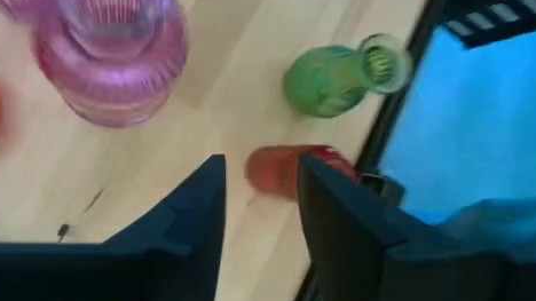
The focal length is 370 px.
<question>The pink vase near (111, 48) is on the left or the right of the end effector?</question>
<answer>Pretty sure it's left.</answer>
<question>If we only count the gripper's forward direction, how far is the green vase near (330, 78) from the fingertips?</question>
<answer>238 mm ahead.</answer>
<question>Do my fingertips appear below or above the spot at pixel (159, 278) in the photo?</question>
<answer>The fingertips appear above the spot at pixel (159, 278) in the photo.</answer>
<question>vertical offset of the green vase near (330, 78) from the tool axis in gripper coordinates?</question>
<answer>You'd move 40 mm down.</answer>
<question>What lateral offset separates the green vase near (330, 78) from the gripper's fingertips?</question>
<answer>It's 87 mm right.</answer>
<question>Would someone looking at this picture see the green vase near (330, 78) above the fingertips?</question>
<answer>Yes.</answer>
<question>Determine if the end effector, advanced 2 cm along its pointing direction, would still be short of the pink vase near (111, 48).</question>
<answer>yes</answer>
